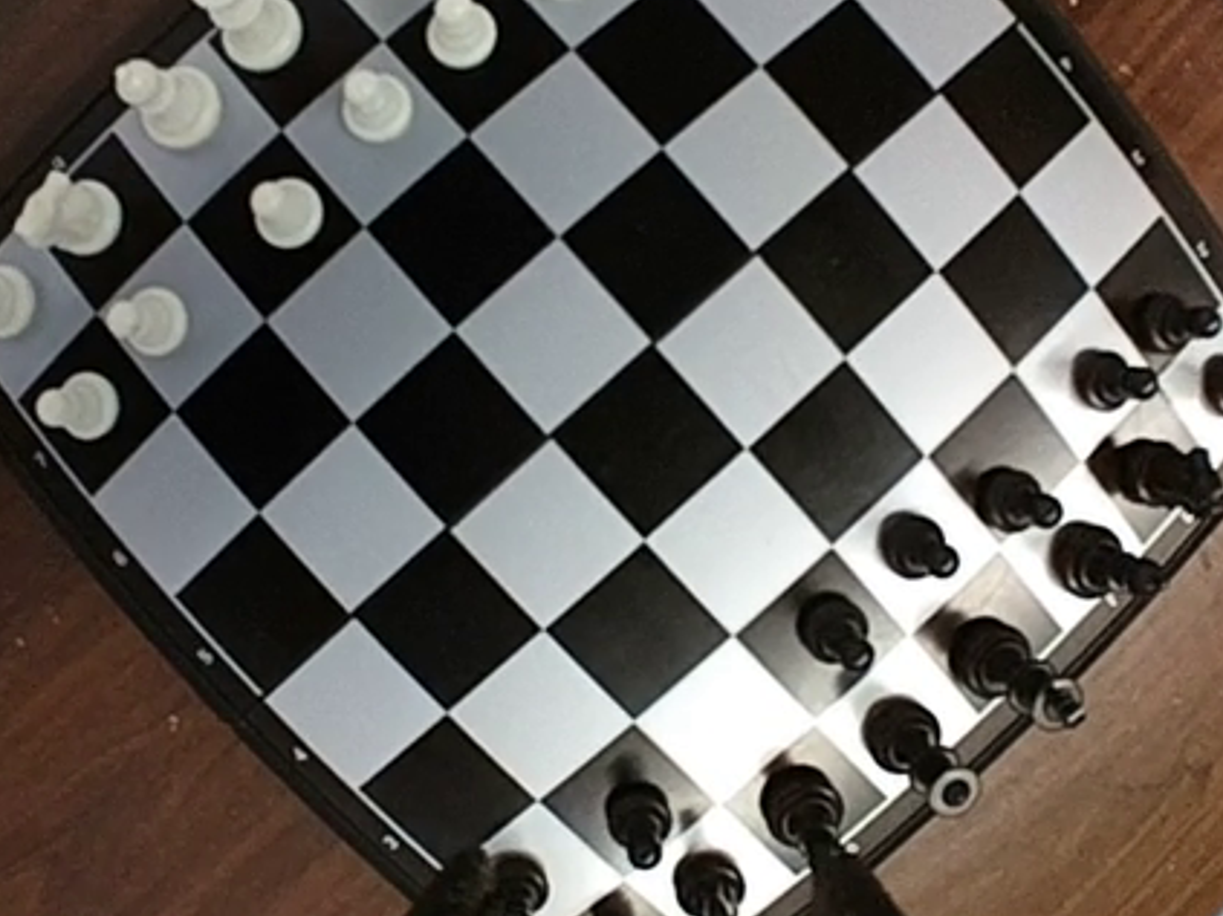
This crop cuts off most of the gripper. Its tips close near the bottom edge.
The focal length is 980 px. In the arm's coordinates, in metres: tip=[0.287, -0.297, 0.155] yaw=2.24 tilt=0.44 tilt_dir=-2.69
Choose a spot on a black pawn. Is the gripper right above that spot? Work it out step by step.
Black pawn: pixel (915, 544)
Where the gripper would land: (601, 623)
Gap right in the picture ~ 0.071 m
Gap up in the picture ~ 0.019 m
Picture right, in the arm's axes = (cos(yaw), sin(yaw)) = (cos(2.24), sin(2.24)) = (-0.620, 0.784)
Picture up, in the arm's axes = (-sin(yaw), cos(yaw)) = (-0.784, -0.620)
Move = gap right * picture right + gap up * picture up = 0.071 * (-0.620, 0.784) + 0.019 * (-0.784, -0.620) = (-0.059, 0.044) m
Target = tip + move = (0.287, -0.297) + (-0.059, 0.044) = (0.228, -0.253) m
Length of the move = sqrt((-0.059)**2 + 0.044**2) = 0.074 m
Lined up (within 0.02 m)? 0.074 >= 0.02, so no
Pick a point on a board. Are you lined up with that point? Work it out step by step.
Board: pixel (701, 290)
Where the gripper would land: (601, 623)
Gap right in the picture ~ 0.023 m
Gap up in the picture ~ 0.077 m
Picture right, in the arm's axes = (cos(yaw), sin(yaw)) = (cos(2.24), sin(2.24)) = (-0.620, 0.784)
Picture up, in the arm's axes = (-sin(yaw), cos(yaw)) = (-0.784, -0.620)
Move = gap right * picture right + gap up * picture up = 0.023 * (-0.620, 0.784) + 0.077 * (-0.784, -0.620) = (-0.075, -0.030) m
Target = tip + move = (0.287, -0.297) + (-0.075, -0.030) = (0.212, -0.327) m
Length of the move = sqrt((-0.075)**2 + (-0.030)**2) = 0.081 m
Lined up (within 0.02 m)? 0.081 >= 0.02, so no
